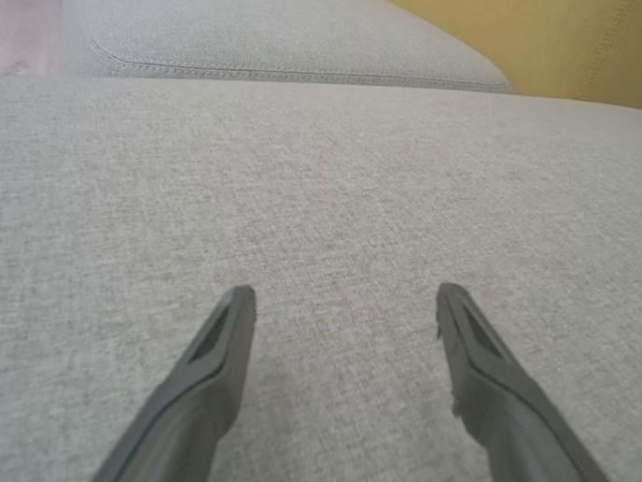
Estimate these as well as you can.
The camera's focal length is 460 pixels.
Input: What is the depth value of the spot at (x=451, y=473) (centimeters)?
Output: 9.4
Input: Please tell me whether the spot at (x=602, y=97) or the spot at (x=398, y=390) is farther from the camera.
Output: spot at (x=602, y=97)
Input: In this picture, how far from the camera is the spot at (x=19, y=332) (centimeters)?
Output: 10.5
Input: What distance separates the spot at (x=92, y=359) from the camera (centimeters)?
Output: 10.2
Input: Can you measure the spot at (x=19, y=332) to the spot at (x=367, y=472) (centimeters)?
Output: 8.4
Input: Work out how far the spot at (x=238, y=390) is from the camera's viewpoint. Give it in centimeters.
Output: 8.5
